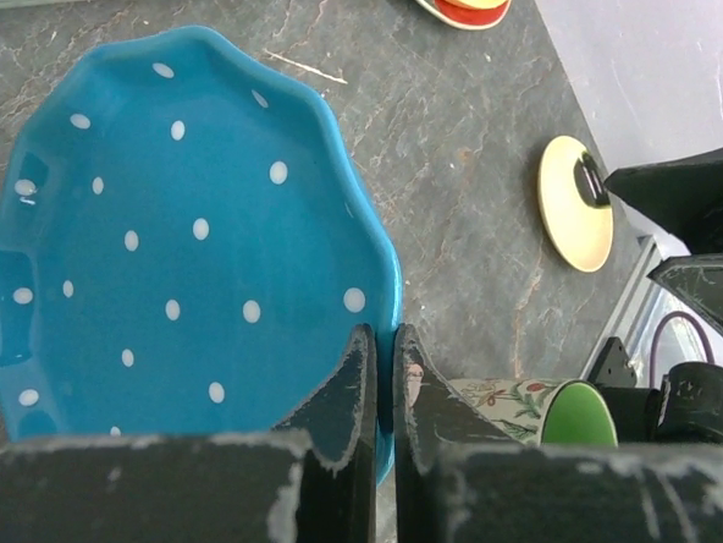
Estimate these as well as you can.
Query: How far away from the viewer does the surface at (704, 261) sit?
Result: 0.237 m
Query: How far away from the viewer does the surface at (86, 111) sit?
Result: 0.202 m
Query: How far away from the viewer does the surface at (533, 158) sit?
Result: 0.550 m
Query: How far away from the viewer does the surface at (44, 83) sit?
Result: 0.269 m
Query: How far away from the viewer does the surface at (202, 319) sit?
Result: 0.185 m
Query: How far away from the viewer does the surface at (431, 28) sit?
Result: 0.470 m
